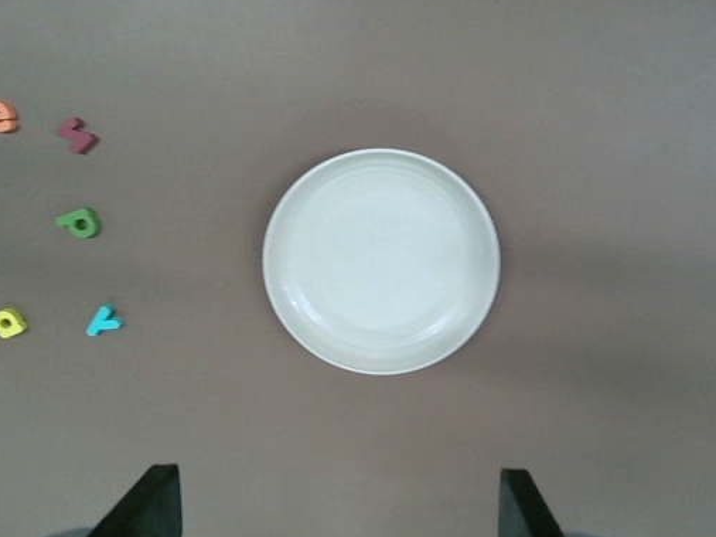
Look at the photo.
is the beige plate at (382, 261) thinner than 41 centimetres across
A: Yes
B: No
Answer: A: Yes
